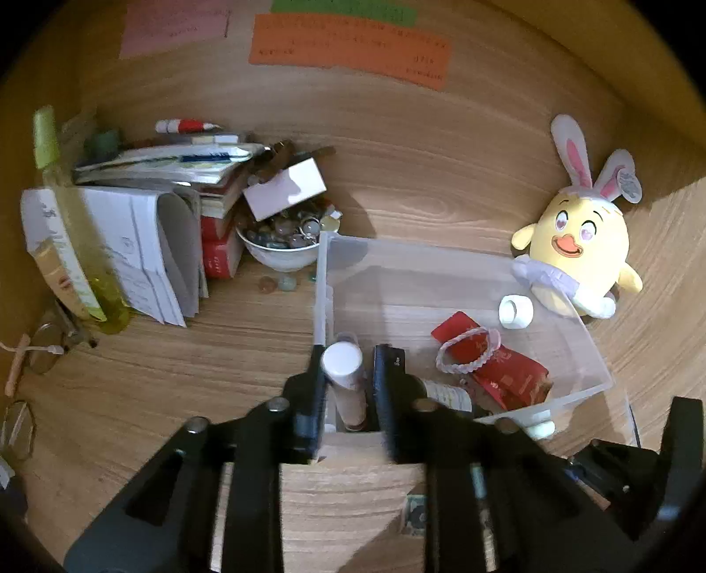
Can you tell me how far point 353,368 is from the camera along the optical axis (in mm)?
98

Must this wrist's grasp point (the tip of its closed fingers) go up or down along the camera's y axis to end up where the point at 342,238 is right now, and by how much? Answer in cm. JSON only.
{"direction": "up", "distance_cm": 7.3}

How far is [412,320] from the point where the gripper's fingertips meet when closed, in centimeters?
15.1

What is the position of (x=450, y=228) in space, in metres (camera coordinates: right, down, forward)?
(0.138, -0.081, 0.361)

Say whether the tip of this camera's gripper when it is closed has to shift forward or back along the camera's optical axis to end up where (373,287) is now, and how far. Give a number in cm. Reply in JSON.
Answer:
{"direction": "forward", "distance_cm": 13.1}

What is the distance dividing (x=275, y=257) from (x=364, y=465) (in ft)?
0.628

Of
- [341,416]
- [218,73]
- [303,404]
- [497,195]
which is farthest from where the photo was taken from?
[497,195]

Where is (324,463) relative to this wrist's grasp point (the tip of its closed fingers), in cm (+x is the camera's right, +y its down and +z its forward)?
(-2.0, 9.0, 3.0)

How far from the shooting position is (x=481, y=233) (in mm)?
370

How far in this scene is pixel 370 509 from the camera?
138 mm

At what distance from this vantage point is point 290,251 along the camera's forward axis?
237 mm

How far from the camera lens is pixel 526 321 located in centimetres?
26.1

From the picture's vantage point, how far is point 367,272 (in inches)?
9.71

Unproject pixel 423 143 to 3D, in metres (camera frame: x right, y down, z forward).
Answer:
(0.082, -0.165, 0.277)

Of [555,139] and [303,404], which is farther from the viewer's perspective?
[555,139]

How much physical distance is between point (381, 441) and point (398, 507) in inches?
3.51

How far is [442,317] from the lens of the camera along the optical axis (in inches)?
10.96

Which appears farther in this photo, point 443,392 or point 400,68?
point 400,68

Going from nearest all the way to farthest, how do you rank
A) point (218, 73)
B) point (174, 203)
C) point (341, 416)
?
point (341, 416), point (174, 203), point (218, 73)

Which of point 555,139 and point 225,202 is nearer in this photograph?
point 225,202

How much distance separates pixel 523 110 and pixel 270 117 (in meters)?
0.306

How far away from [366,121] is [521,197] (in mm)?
249

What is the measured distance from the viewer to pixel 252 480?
0.048m

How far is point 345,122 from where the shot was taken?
0.256 meters

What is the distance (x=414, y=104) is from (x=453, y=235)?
0.193m

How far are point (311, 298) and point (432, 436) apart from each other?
0.219 meters

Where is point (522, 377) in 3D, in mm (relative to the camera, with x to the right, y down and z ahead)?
(153, 83, 201)
